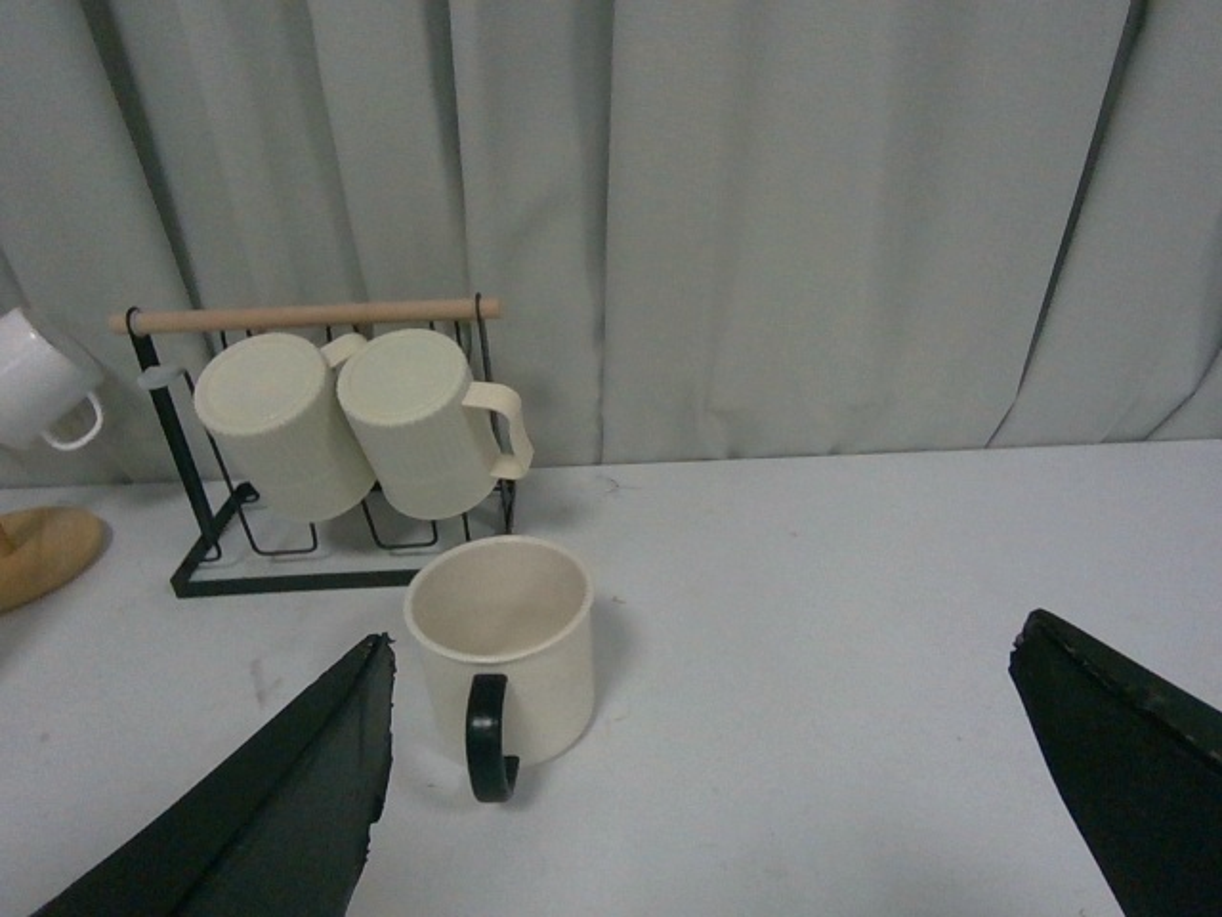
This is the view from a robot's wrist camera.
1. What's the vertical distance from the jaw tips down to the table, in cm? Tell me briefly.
The tool tip's height over the table is 26.4 centimeters.
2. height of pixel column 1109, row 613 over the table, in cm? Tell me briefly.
Pixel column 1109, row 613 is 0.0 centimeters above the table.
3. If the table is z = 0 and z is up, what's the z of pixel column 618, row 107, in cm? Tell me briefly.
Relative to the table, the height of pixel column 618, row 107 is 28.1 centimeters.
